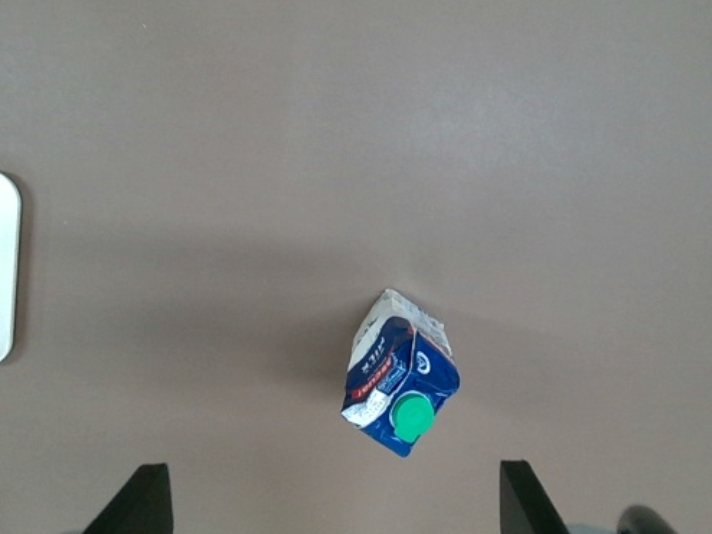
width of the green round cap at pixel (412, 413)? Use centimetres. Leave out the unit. 3.5
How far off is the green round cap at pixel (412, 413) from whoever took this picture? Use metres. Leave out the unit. 0.420
